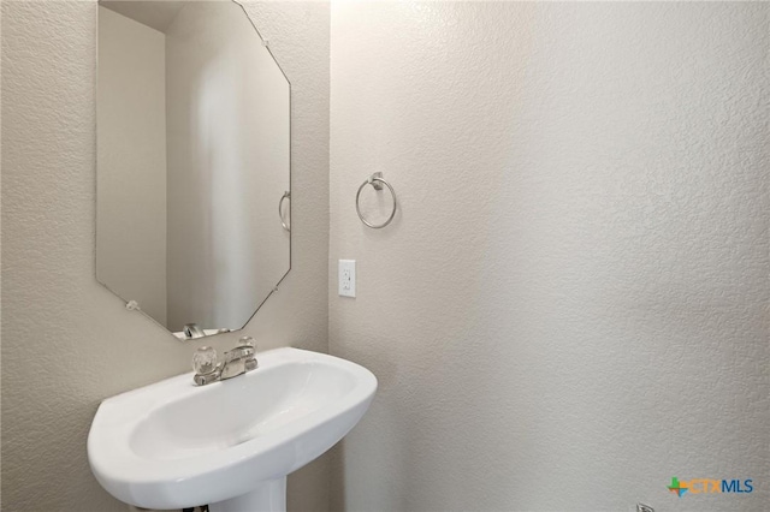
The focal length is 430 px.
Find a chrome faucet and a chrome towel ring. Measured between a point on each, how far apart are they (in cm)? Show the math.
Chrome faucet: pixel (225, 365), depth: about 103.9 cm
Chrome towel ring: pixel (377, 186), depth: about 128.1 cm
Difference in the image plane: about 59.9 cm
Depth difference = 128.1 - 103.9 = 24.2 cm
Straight-line distance = sqrt(difference in the image plane^2 + depth difference^2) = sqrt(59.9^2 + 24.2^2) = 64.6 cm
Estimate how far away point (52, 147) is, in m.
0.850
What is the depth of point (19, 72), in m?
0.812
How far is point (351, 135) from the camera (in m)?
1.365
